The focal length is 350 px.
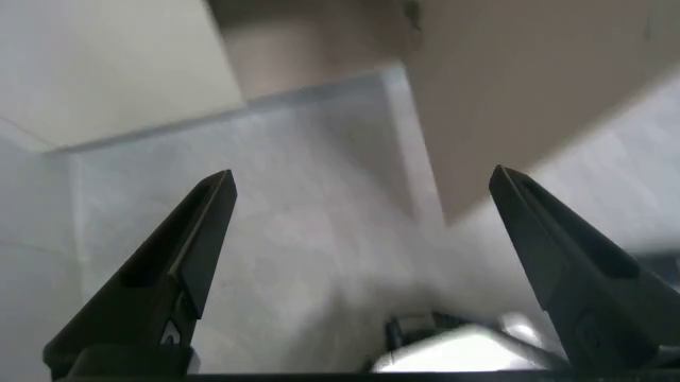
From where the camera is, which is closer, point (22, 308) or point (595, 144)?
point (22, 308)

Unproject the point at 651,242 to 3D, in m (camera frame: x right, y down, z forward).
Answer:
(0.767, 0.120, 0.816)

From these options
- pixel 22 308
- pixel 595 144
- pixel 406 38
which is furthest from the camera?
pixel 595 144

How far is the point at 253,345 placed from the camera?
28.27 inches

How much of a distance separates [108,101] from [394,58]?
585 mm

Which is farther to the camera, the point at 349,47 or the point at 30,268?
the point at 349,47

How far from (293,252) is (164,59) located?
45.3 cm

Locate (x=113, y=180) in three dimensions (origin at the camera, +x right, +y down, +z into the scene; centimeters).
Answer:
(-52.2, -2.9, 80.5)

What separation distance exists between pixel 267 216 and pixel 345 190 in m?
0.195

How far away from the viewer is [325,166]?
0.845m

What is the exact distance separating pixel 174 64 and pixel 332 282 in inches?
20.72

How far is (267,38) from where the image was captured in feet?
2.546

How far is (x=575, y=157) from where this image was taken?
87.1 cm

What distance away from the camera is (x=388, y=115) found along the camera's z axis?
0.892 m

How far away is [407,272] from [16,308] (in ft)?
2.386

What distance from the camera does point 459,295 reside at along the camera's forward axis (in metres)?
0.764

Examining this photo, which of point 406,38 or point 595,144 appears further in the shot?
point 595,144

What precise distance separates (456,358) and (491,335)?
0.206ft

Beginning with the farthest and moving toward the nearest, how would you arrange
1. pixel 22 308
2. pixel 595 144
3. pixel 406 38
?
pixel 595 144 > pixel 406 38 > pixel 22 308

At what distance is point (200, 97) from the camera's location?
2.247ft

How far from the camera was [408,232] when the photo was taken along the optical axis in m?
0.801

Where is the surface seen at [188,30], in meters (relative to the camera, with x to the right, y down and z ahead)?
(-0.227, -0.252, 0.529)

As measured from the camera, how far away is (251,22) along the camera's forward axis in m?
0.781
